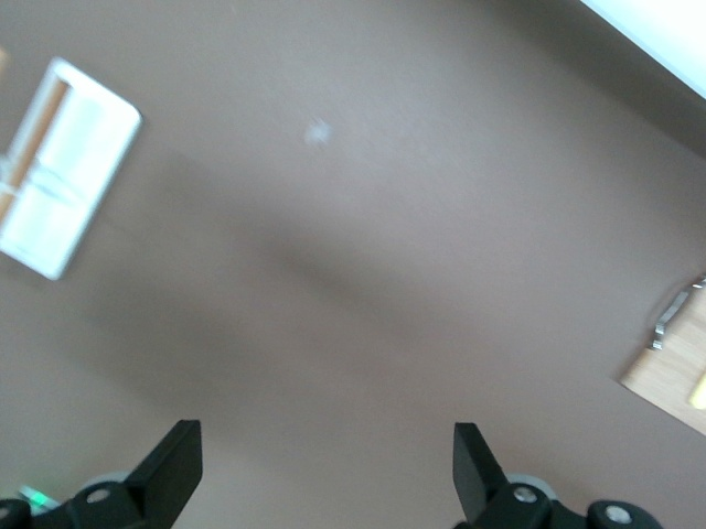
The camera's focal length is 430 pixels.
### What left-right and up-down translation of the end effector aligns it with the wooden strip located at x=18, y=173, leaving depth alone? No need to be exact. Spell it out.
left: thirty-two centimetres and up: thirteen centimetres

### In the direction the fingers point, how far is the wooden strip located at x=18, y=173 ahead of the jaws? No need to be exact. Spell it out.
twenty-six centimetres

